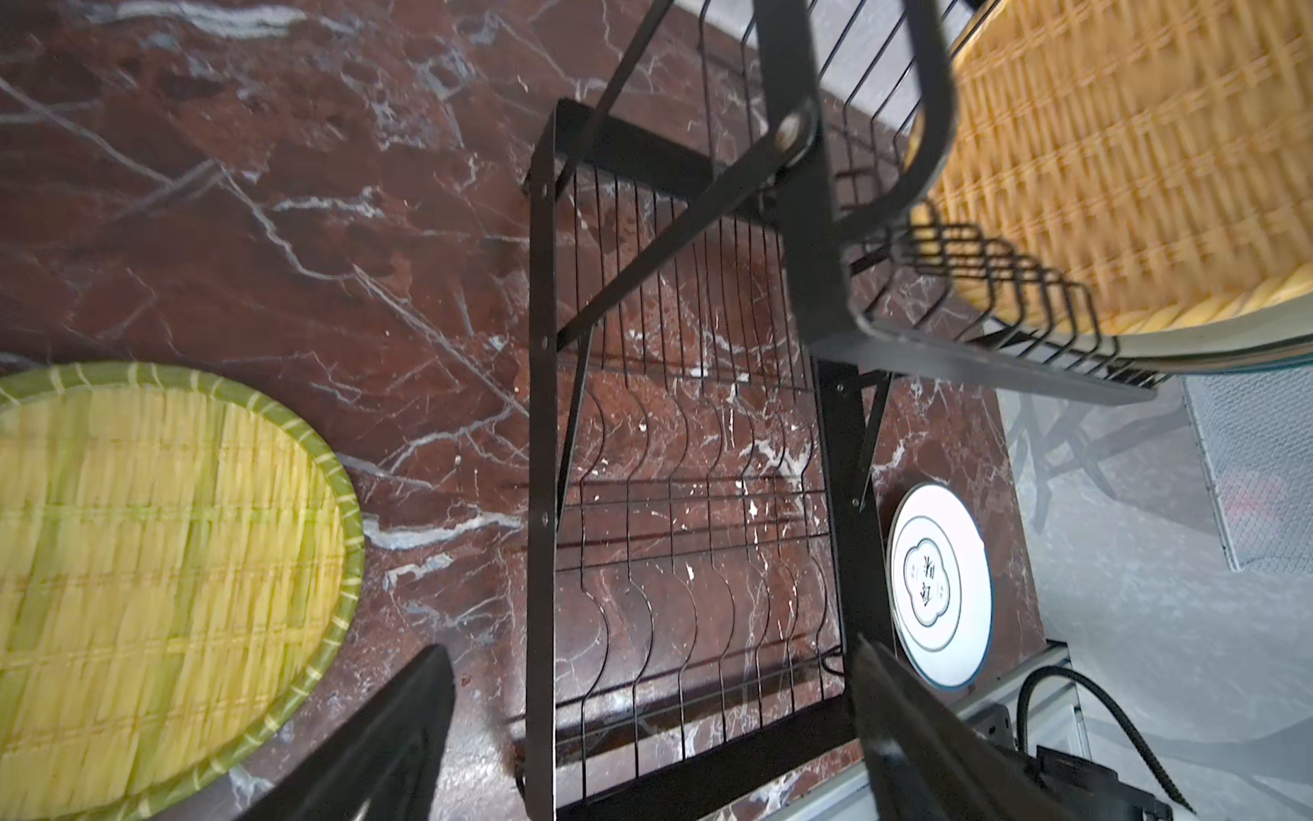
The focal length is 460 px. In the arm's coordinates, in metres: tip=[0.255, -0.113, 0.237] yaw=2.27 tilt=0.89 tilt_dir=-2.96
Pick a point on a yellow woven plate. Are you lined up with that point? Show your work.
Yellow woven plate: at (156, 569)
Where the gripper would land if lowered vertically: (460, 588)
Error right in the image ≈ -0.135 m
Error up in the image ≈ 0.013 m
Image right, in the arm's axes = (cos(yaw), sin(yaw)) = (cos(2.27), sin(2.27)) = (-0.644, 0.765)
Image up, in the arm's axes = (-sin(yaw), cos(yaw)) = (-0.765, -0.644)
Move = error right × image right + error up × image up = -0.135 × (-0.644, 0.765) + 0.013 × (-0.765, -0.644) = (0.077, -0.112) m
Target = tip + move = (0.255, -0.113) + (0.077, -0.112) = (0.332, -0.225) m
Distance to move = √(0.077² + (-0.112)²) = 0.136 m
Lined up (within 0.02 m)? 0.136 ≥ 0.02, so no
